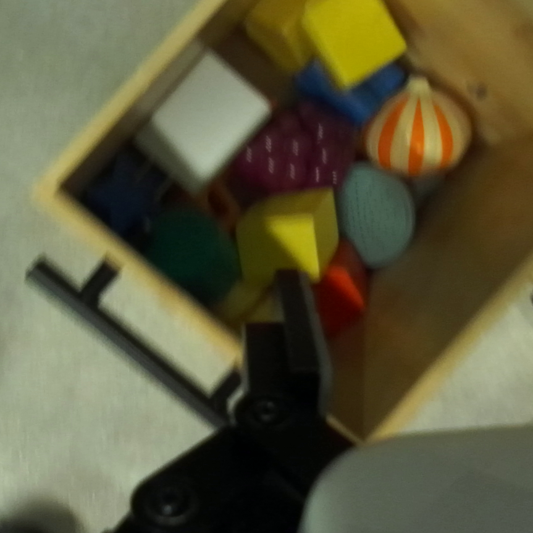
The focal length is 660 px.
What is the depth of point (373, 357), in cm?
28.1
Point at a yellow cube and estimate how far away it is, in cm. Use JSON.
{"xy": [352, 31], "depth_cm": 29.8}
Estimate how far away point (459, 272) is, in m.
0.28
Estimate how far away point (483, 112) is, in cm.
33.2
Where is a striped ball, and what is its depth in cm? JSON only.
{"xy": [418, 131], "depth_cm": 32.7}
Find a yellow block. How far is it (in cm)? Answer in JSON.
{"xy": [274, 17], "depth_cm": 32.9}
